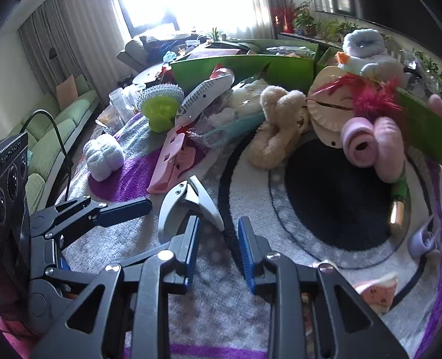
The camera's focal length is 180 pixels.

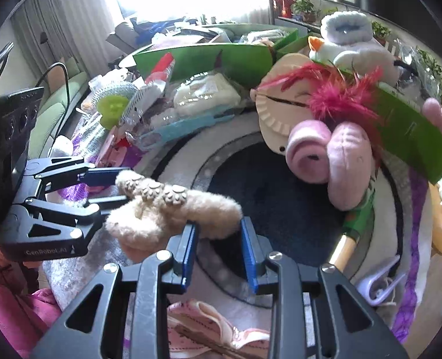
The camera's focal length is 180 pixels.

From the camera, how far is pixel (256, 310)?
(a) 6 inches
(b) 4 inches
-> b
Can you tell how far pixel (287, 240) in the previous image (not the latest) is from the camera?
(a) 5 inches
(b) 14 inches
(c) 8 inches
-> a
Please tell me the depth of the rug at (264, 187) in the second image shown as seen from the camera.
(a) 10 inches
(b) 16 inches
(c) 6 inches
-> c
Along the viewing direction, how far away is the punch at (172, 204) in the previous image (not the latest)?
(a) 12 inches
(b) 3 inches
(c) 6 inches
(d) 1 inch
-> c
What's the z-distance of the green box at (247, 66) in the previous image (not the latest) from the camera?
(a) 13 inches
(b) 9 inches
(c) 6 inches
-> b
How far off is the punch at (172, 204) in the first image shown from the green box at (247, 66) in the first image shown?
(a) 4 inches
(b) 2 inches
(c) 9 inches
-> c
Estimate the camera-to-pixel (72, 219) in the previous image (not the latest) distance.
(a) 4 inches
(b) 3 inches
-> a
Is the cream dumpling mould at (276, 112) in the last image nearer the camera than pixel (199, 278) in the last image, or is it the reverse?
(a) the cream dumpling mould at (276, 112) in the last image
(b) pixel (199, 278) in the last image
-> b
